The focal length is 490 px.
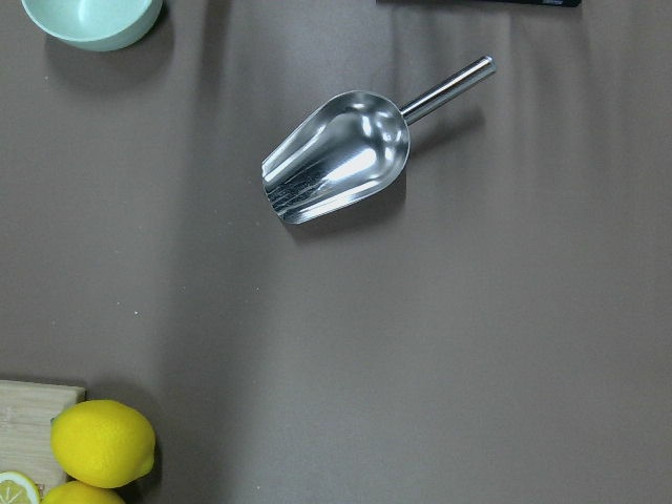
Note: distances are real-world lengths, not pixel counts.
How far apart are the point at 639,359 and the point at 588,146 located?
0.684 ft

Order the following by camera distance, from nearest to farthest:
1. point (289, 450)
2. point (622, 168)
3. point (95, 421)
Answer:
1. point (95, 421)
2. point (289, 450)
3. point (622, 168)

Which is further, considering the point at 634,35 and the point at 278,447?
the point at 634,35

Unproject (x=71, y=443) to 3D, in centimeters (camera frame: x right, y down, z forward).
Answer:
(-21.7, 15.8, 39.6)

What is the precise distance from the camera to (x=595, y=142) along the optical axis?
1.567 feet

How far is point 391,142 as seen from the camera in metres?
0.450

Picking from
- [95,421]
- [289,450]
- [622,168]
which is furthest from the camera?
[622,168]

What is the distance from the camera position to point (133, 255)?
0.472 m

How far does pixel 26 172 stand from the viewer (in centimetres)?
48.5

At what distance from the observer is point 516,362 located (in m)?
0.451

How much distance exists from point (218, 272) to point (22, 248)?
19.6cm

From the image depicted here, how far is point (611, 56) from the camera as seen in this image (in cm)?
48.9

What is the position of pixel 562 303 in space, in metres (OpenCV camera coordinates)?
(0.212, 0.050, 0.458)

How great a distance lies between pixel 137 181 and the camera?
48.2 centimetres

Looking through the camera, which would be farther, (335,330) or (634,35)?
(634,35)

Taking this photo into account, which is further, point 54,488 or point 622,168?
point 622,168

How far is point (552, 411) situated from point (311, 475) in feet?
0.750

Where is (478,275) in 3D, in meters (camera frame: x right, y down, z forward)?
(0.134, 0.024, 0.463)

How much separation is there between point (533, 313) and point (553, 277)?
3.9 cm

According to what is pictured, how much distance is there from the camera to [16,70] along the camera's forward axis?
0.500m

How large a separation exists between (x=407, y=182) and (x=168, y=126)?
0.808ft

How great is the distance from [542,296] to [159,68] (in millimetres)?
443

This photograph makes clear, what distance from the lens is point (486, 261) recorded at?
46.4cm
